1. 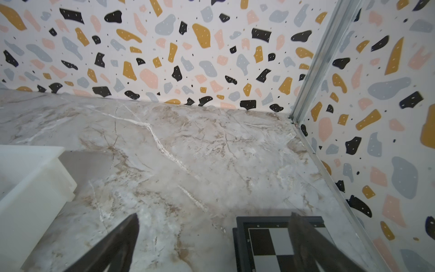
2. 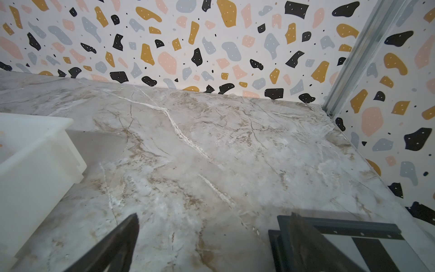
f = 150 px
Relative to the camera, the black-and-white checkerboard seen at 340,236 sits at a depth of 14.8cm.
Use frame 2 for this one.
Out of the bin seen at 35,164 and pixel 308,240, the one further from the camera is the bin seen at 35,164.
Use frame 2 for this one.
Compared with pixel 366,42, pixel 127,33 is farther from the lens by 6.6cm.
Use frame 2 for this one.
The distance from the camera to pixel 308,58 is 40.7cm.
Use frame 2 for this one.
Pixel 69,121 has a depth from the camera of 18.9cm.
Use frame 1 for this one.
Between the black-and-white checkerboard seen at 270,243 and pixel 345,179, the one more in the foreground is the black-and-white checkerboard seen at 270,243.
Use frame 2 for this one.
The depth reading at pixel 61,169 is 18.7cm.
